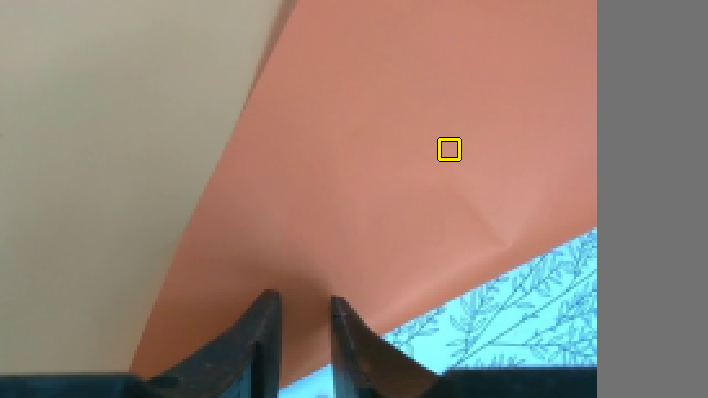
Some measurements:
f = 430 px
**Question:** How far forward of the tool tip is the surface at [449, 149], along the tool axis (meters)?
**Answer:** 0.055

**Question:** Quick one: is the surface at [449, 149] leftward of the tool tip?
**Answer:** no

